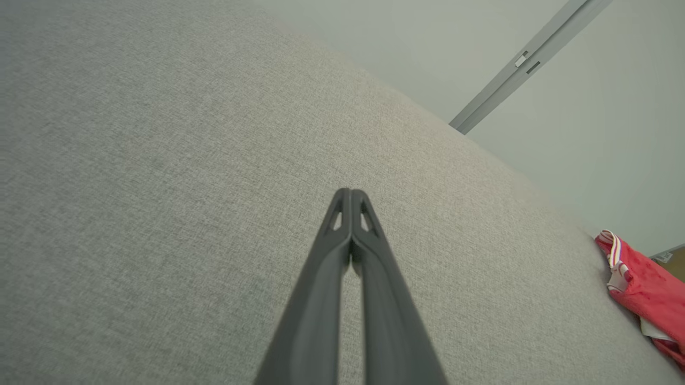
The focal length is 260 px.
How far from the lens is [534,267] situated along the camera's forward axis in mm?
276

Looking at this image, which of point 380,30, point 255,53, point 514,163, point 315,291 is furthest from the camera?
point 514,163

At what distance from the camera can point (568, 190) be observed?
789mm

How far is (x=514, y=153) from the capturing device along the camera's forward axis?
0.751 metres

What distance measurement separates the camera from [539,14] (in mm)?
539

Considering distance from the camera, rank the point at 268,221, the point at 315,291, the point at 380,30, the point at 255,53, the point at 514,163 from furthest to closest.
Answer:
the point at 514,163 > the point at 380,30 > the point at 255,53 > the point at 268,221 > the point at 315,291

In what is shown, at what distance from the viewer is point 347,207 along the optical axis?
8.9 centimetres

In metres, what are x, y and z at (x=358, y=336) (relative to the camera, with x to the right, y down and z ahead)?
(0.011, 0.094, 0.158)

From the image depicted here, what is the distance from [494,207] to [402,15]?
1.617 feet

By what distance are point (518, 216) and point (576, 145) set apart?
0.586 m

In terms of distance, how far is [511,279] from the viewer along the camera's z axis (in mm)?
247

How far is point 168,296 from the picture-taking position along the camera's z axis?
0.127 meters

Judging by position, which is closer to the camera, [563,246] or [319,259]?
[319,259]

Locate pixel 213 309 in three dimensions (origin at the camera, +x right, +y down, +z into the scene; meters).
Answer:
(-0.066, 0.065, 0.132)

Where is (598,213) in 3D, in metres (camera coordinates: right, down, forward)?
(0.839, 0.099, 0.817)

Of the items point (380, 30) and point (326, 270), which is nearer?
point (326, 270)

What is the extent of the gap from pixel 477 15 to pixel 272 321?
0.698 metres

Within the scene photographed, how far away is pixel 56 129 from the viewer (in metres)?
0.142

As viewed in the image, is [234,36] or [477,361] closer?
[477,361]

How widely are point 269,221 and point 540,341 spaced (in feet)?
0.835

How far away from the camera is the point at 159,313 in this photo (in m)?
0.121

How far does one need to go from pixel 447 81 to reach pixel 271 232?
0.649 meters

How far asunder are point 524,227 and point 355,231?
0.328 meters
